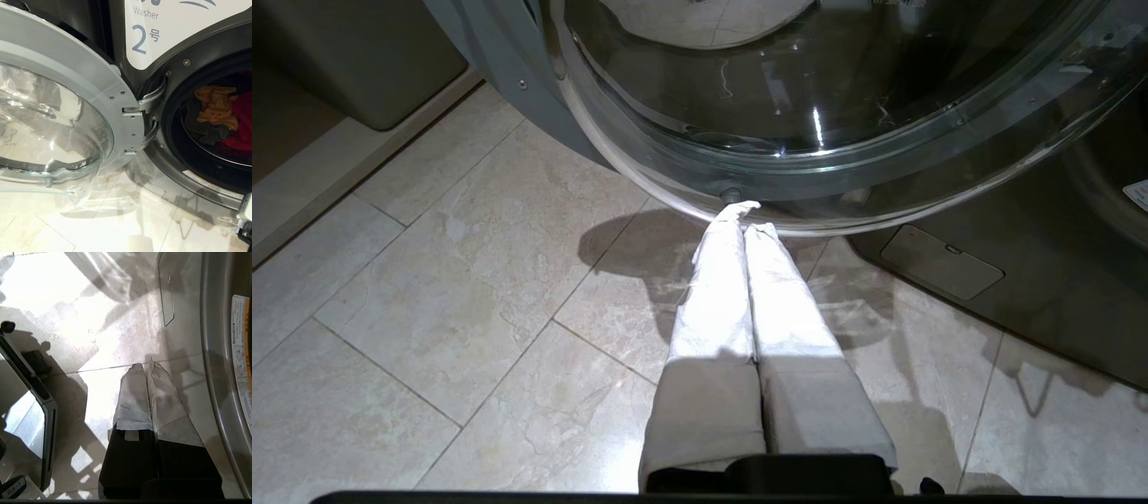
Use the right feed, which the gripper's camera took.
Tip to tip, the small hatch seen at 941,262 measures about 16.0 cm.
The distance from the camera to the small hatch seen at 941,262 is 71.5 cm.
